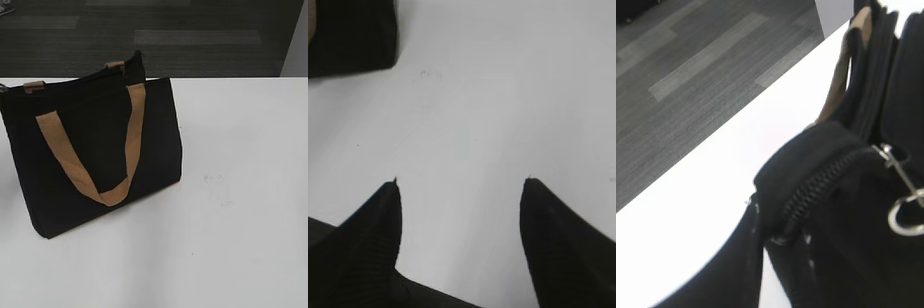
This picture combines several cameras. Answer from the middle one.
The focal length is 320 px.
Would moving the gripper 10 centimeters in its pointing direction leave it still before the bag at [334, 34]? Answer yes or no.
Yes.
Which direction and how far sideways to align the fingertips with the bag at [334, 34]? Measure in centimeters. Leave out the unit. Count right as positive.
-16
